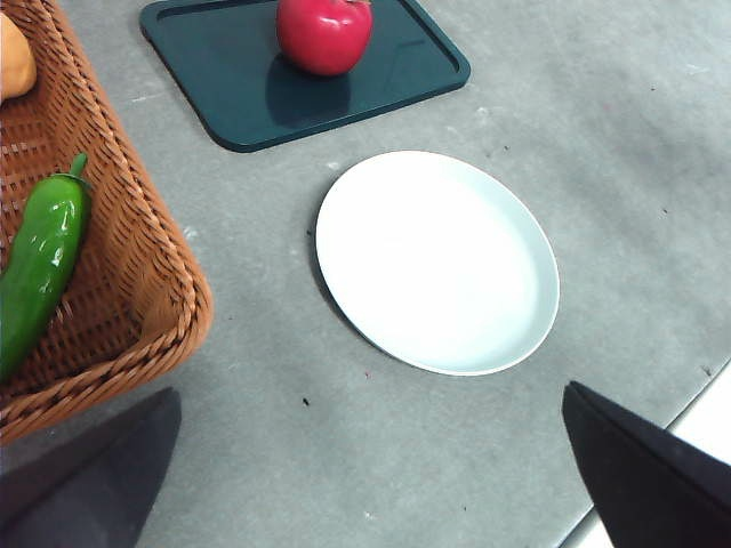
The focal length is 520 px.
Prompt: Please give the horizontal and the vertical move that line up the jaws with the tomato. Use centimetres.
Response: 4.0 to the left, then 10.6 up

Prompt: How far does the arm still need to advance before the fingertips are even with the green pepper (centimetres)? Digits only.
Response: 15.5

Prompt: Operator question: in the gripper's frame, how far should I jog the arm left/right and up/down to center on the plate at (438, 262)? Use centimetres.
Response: 4.7 to the right, then 5.6 down

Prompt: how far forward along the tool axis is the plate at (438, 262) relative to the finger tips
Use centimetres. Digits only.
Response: 26.3

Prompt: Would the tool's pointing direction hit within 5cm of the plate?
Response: No

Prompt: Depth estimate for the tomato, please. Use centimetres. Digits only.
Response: 40.5

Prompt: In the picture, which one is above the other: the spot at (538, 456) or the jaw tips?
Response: The jaw tips

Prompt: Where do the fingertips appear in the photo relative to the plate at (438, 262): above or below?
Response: Below

